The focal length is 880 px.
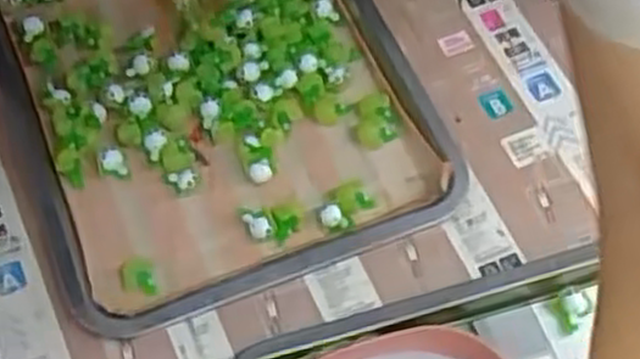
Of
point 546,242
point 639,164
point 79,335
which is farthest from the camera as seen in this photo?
point 546,242

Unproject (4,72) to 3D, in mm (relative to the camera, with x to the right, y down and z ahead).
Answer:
(-216, -74, 586)

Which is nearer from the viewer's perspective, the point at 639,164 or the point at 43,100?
the point at 639,164

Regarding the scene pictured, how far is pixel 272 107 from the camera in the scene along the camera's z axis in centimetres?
59.4

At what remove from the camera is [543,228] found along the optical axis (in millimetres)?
585

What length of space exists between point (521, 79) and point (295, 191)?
18.5cm

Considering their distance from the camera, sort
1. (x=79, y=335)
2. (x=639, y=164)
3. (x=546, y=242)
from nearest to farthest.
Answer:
1. (x=639, y=164)
2. (x=79, y=335)
3. (x=546, y=242)

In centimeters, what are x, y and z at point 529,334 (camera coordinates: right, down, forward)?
(12.5, 9.3, 54.0)

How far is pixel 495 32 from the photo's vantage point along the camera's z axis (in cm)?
65.6

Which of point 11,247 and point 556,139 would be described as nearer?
point 11,247

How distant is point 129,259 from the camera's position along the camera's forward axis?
54.0 cm

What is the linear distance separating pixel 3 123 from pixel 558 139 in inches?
14.85

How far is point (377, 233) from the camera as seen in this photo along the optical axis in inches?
21.86

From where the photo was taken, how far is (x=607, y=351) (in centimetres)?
34.7

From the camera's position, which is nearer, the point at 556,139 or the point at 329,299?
the point at 329,299

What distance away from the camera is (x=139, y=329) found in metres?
0.505

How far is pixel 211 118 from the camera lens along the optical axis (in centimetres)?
58.7

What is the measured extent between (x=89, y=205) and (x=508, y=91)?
0.984ft

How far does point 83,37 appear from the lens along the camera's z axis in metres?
0.613

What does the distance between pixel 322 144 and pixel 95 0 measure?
199 millimetres

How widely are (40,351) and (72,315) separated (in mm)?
28

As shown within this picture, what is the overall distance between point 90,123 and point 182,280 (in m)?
0.125

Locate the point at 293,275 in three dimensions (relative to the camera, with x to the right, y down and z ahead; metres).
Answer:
(-0.016, 0.058, 0.530)
